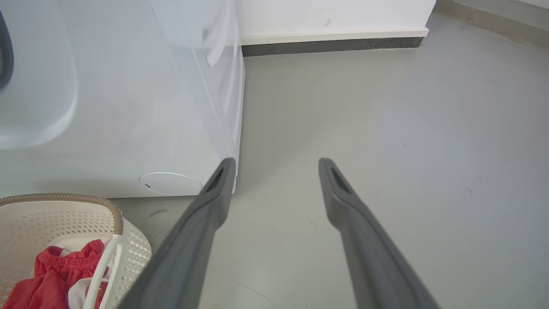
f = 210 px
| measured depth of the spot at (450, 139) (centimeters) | 54.8 |
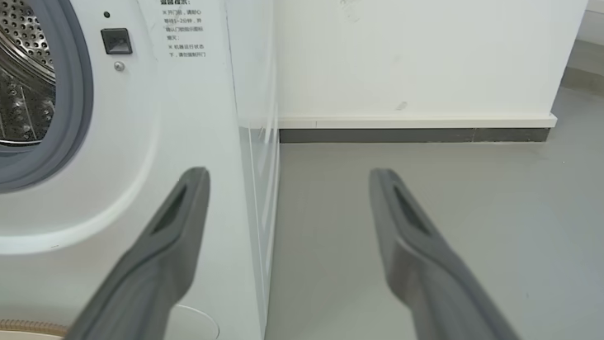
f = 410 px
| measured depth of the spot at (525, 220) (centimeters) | 83.1 |
